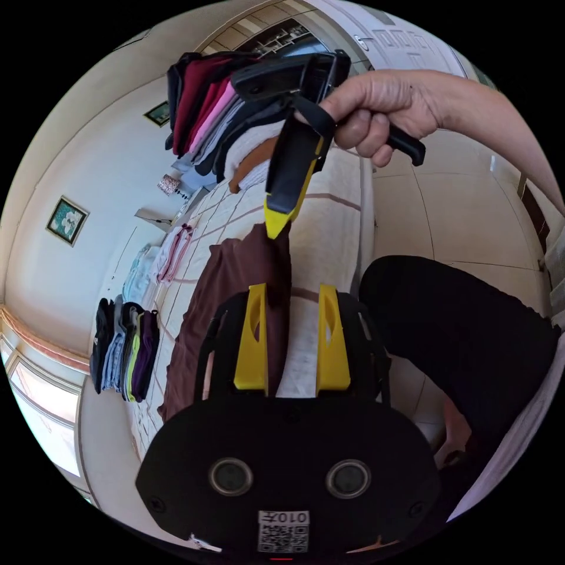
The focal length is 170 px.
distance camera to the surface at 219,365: 6.8 cm.
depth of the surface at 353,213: 30.3 cm.
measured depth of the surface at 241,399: 5.0 cm.
